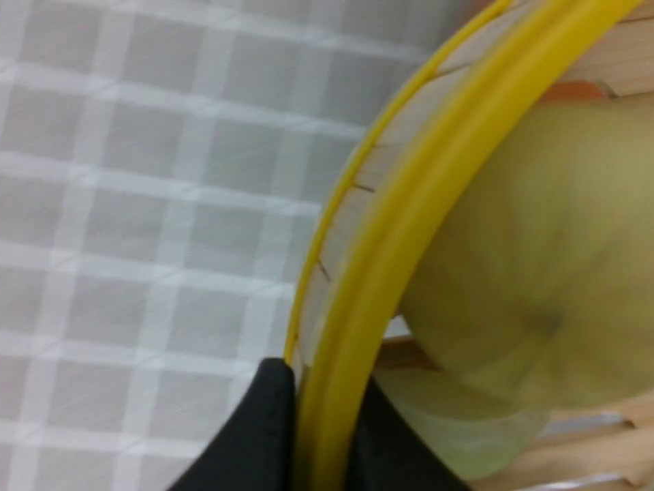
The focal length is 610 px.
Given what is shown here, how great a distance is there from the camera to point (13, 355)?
26.0 cm

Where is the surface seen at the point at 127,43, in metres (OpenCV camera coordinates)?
(-0.087, -0.088, 0.267)

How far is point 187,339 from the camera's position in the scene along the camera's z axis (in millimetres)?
272

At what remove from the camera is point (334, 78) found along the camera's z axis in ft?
0.92

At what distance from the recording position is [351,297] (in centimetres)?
8.0

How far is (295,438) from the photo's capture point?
8.9 cm

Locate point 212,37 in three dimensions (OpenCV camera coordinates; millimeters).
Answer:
(-51, -92, 273)

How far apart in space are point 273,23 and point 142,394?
176 millimetres

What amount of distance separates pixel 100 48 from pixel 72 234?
0.268 ft

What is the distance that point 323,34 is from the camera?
0.920ft

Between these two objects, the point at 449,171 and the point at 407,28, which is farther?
the point at 407,28

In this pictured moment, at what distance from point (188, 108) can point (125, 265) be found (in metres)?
0.07

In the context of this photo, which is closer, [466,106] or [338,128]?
[466,106]

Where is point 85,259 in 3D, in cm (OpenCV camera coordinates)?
(-10.6, 0.6, 26.5)

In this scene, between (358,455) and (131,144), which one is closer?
(358,455)

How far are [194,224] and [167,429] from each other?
9.2 centimetres

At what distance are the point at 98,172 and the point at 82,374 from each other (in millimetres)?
89

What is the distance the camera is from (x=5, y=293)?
0.850 ft

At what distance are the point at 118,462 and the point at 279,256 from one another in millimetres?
115

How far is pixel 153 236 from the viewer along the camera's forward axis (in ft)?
0.88

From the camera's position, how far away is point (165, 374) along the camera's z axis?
0.887 feet
